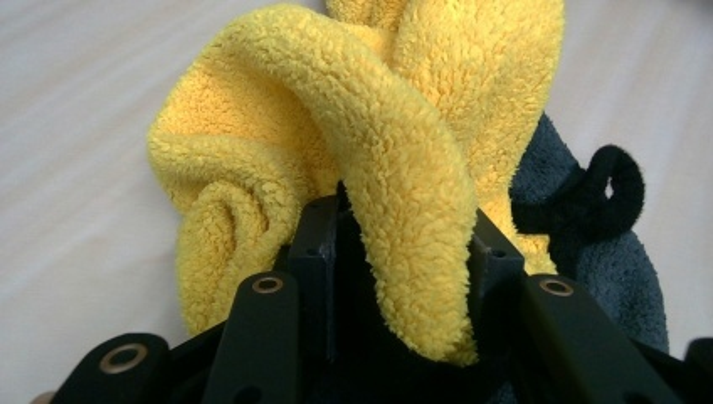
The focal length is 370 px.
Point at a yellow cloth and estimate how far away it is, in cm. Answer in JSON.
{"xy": [384, 96], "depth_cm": 7.6}
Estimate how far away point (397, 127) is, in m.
0.075
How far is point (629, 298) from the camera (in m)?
0.099
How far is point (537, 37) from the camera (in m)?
0.089
